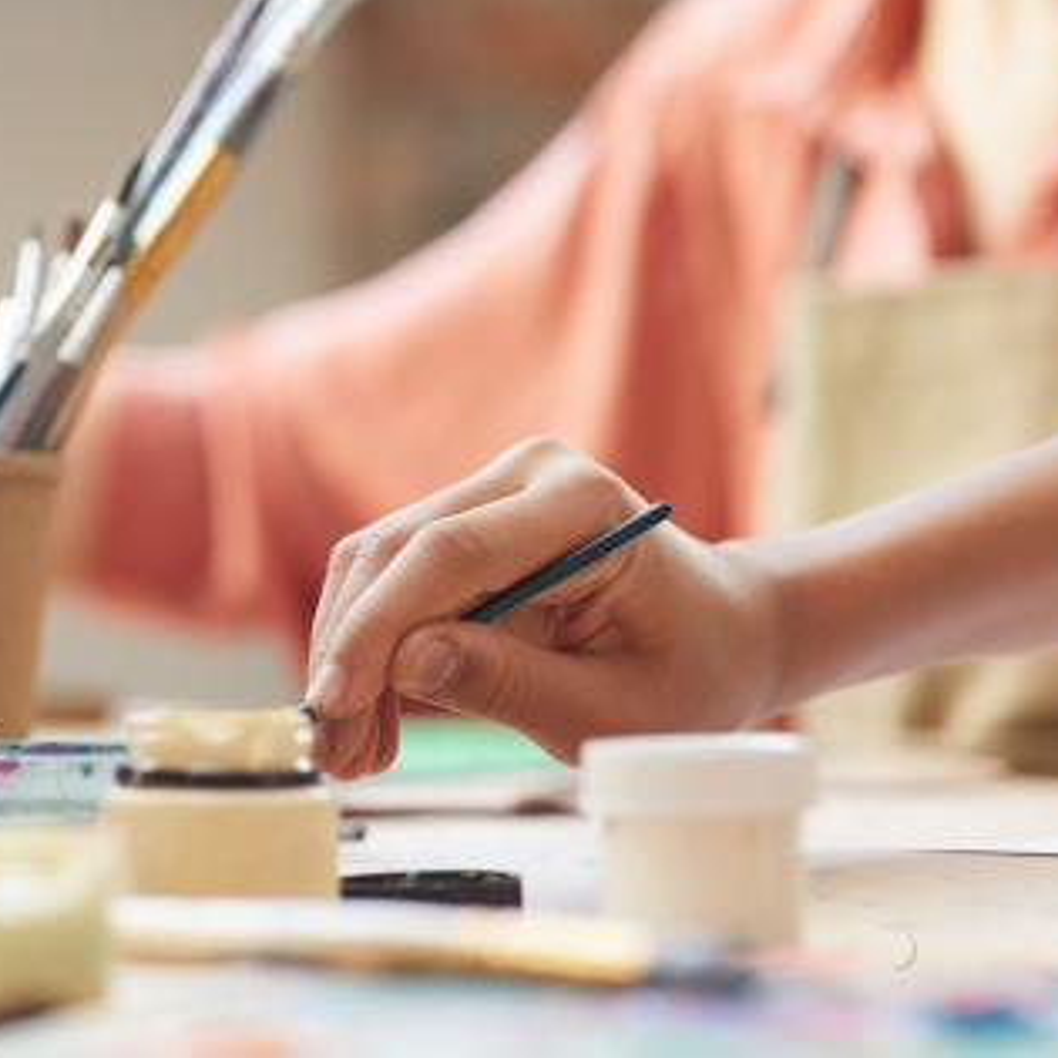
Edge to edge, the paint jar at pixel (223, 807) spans 45 mm.
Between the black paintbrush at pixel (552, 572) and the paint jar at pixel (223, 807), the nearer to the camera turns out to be the paint jar.
